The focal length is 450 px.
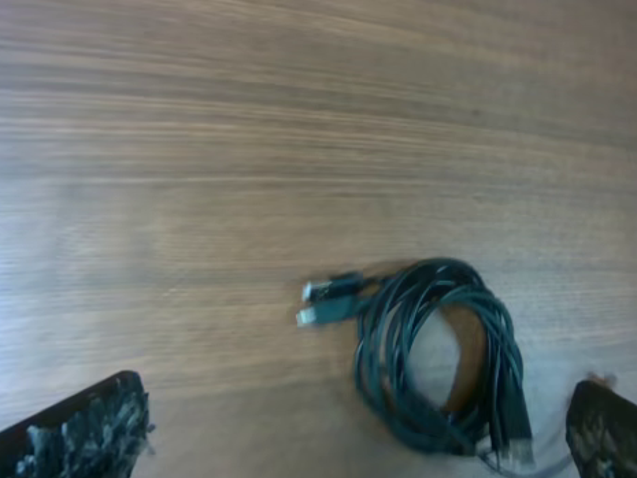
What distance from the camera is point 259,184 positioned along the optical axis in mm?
248

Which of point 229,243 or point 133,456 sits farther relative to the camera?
point 229,243

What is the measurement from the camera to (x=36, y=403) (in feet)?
0.665

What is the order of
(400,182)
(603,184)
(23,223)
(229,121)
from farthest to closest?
1. (603,184)
2. (400,182)
3. (229,121)
4. (23,223)

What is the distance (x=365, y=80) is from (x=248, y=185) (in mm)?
104

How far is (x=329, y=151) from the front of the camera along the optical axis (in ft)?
0.866

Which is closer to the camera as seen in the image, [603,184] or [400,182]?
[400,182]

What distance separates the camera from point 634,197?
33.0cm

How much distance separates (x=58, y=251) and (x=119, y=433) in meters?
0.154

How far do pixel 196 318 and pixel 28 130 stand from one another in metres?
0.118

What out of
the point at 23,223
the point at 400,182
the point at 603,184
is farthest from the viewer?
the point at 603,184

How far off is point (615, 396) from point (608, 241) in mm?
289

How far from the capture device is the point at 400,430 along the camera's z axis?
0.772 ft

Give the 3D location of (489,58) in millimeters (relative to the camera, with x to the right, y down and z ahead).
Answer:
(126, -133, 314)

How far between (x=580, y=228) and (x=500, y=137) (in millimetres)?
90

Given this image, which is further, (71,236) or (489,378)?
(489,378)

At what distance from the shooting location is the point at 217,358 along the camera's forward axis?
8.86 inches

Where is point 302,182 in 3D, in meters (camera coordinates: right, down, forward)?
(-0.009, -0.032, 0.255)

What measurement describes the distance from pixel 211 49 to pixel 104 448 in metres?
0.225

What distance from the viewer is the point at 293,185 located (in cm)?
25.3

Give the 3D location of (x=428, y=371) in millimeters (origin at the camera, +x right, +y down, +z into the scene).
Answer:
(64, 77, 254)

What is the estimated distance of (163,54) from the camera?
248 millimetres

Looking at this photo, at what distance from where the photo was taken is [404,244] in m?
0.265
